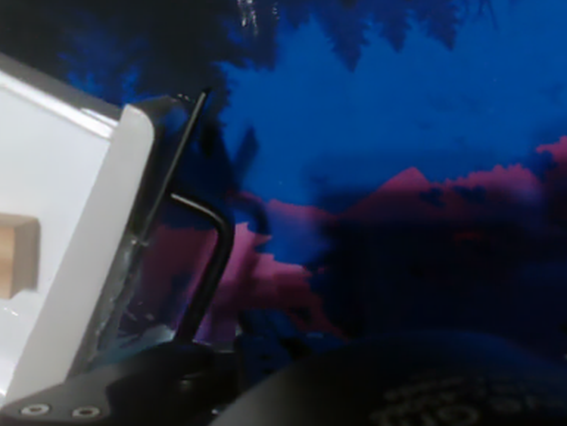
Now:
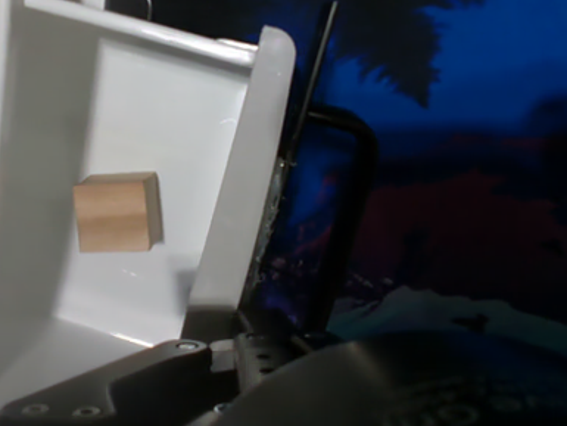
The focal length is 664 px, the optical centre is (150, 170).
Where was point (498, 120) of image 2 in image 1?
[270, 182]
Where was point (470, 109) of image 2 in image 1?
[247, 167]
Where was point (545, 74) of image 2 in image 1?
[318, 148]
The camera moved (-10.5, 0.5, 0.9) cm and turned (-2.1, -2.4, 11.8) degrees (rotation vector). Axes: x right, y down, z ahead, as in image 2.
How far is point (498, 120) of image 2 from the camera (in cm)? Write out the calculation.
Match in image 1: (270, 182)
Lens distortion: small
Without the rotation = (270, 182) rotated by (2.1, 2.4, -11.8) degrees = (296, 130)
Parallax in x = 296 - 498 = -202 px
Pixels from centre = 296 - 150 = 146 px
Depth = (focal length * move right - pixels from centre * move ahead) / parallax = (664 * (-10.5) - 146 * 0.9) / (-202) = (-6972 - 131.4) / (-202) = -7103.4 / (-202) = 35.2 cm
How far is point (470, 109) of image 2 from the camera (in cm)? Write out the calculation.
Match in image 1: (247, 167)
Lens distortion: small
Without the rotation = (247, 167) rotated by (2.1, 2.4, -11.8) degrees = (270, 120)
Parallax in x = 270 - 470 = -200 px
Pixels from centre = 270 - 150 = 120 px
Depth = (focal length * move right - pixels from centre * move ahead) / parallax = (664 * (-10.5) - 120 * 0.9) / (-200) = (-6972 - 108) / (-200) = -7080 / (-200) = 35.4 cm
